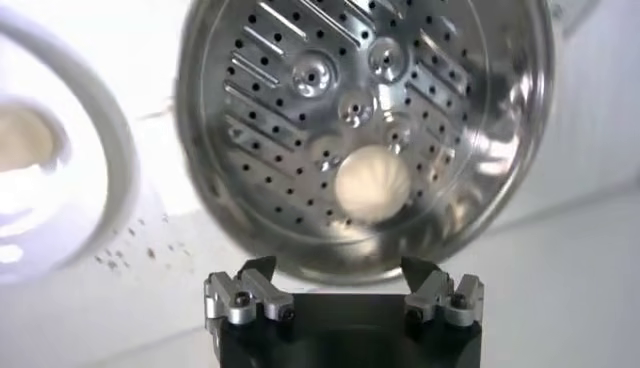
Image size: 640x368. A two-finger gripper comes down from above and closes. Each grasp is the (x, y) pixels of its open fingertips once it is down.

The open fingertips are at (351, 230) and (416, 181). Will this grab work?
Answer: No

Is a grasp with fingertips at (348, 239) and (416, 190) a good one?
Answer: No

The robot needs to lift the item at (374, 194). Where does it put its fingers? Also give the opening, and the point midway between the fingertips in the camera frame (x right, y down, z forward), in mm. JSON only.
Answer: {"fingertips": [[336, 213], [405, 152]], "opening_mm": 90, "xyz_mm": [46, -2, 323]}

